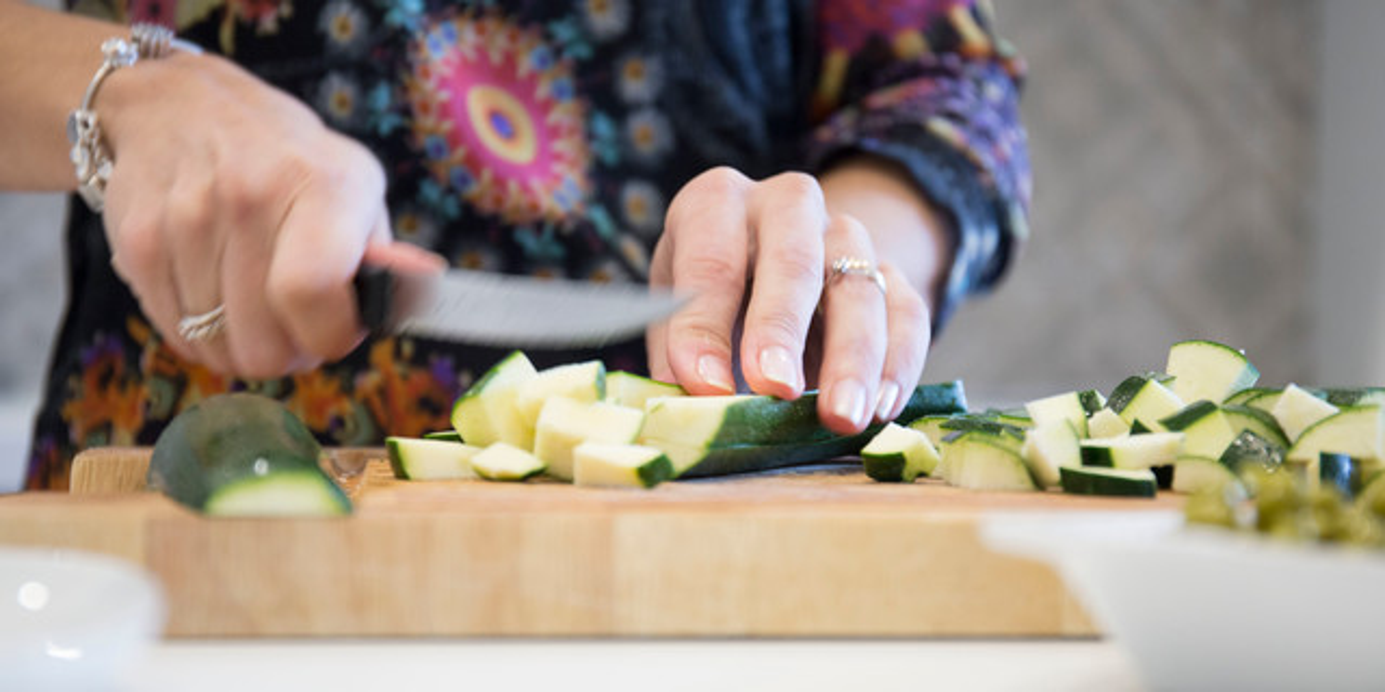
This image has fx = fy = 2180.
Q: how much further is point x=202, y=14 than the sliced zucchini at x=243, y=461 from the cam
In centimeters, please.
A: 31.1 cm
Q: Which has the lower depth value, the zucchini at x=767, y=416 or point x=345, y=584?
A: point x=345, y=584
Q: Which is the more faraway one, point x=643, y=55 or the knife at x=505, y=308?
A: point x=643, y=55
